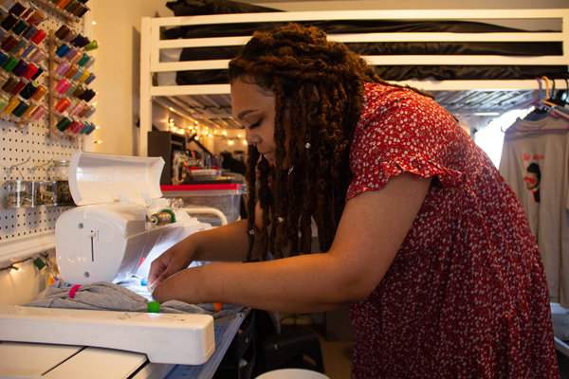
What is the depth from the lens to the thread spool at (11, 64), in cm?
86.8
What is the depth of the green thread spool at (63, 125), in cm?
107.5
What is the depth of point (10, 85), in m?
0.873
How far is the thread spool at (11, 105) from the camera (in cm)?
88.1
